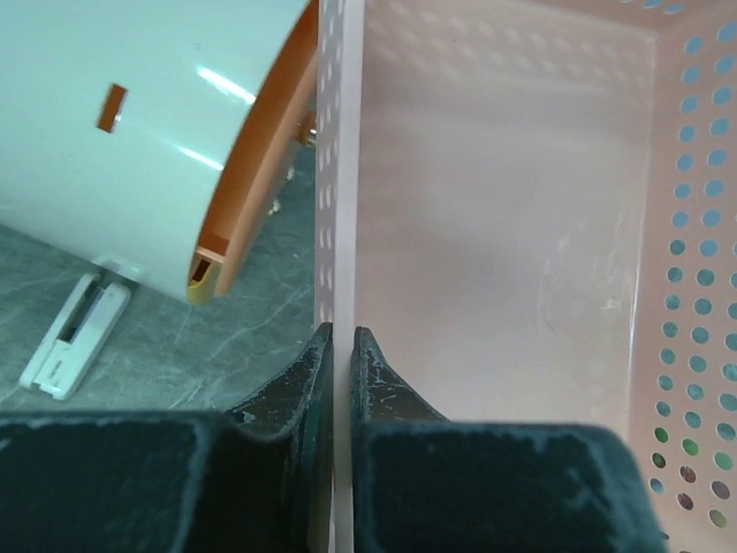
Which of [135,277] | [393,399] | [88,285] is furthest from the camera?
[88,285]

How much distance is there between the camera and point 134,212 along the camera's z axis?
8.82 inches

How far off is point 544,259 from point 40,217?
0.27 metres

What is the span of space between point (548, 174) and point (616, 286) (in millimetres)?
76

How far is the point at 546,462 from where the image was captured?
1.26 inches

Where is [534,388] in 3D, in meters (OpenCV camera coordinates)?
(0.091, 0.059, 0.243)

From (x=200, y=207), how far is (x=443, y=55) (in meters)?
0.14

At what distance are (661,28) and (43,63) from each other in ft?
1.01

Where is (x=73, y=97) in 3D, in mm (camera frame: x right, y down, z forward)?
(-133, -82, 202)

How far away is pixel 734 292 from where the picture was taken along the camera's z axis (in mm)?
213

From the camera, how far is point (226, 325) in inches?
17.12

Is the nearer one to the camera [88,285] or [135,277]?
[135,277]

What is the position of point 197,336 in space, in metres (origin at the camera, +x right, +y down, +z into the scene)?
(-0.160, 0.054, 0.425)

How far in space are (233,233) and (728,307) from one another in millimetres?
247

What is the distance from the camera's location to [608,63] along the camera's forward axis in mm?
240

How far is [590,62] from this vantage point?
237 mm

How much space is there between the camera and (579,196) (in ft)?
0.79

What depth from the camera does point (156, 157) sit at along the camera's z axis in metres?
0.21

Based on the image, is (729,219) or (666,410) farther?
(666,410)

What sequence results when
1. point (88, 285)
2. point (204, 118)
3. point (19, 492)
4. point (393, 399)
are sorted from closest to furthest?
point (19, 492), point (393, 399), point (204, 118), point (88, 285)

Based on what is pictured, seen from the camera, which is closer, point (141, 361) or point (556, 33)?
point (556, 33)

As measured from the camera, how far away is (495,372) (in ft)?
0.77

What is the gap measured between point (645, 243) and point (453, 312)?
12.1 cm
